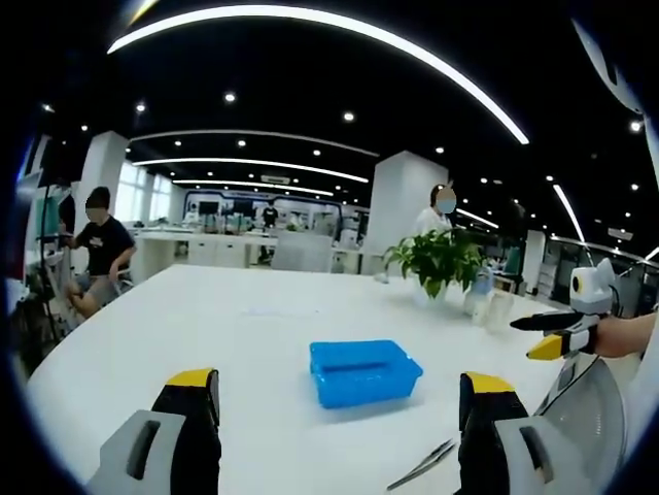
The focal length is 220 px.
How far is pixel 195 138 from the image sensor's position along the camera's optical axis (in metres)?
2.949

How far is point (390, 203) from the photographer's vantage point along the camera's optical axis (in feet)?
11.060

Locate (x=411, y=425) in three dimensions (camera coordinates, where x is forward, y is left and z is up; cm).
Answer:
(24.0, -10.2, -22.5)

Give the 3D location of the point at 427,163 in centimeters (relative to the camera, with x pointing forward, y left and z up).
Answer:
(313.9, -146.8, 175.2)

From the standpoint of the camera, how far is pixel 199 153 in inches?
140.89

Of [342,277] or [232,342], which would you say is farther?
[342,277]

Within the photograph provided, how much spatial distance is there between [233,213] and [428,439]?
557.0 cm

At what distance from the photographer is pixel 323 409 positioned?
265 millimetres

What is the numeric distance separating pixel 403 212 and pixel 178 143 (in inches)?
179.14

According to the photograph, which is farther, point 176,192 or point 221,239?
point 176,192

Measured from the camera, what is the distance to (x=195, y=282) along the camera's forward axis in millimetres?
711

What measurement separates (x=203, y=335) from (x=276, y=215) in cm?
487.1

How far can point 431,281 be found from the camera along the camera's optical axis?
0.771 meters

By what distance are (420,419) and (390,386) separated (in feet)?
0.244

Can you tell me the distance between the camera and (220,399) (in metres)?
0.236

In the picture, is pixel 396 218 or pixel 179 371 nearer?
pixel 179 371

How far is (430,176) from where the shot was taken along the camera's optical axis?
10.432 ft
